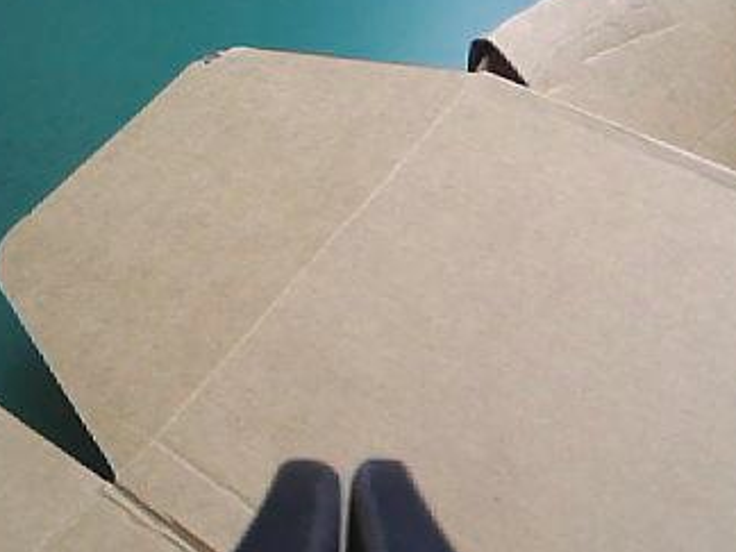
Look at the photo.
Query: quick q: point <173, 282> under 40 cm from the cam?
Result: Yes.
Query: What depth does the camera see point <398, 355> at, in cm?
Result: Point <398, 355> sits about 31.7 cm away.
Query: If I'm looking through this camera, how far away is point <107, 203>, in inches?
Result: 14.5 in.
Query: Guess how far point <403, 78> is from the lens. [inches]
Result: 15.0 in, roughly.
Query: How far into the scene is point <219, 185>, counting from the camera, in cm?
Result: About 36.6 cm from the camera.
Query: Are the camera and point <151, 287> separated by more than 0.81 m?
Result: No.
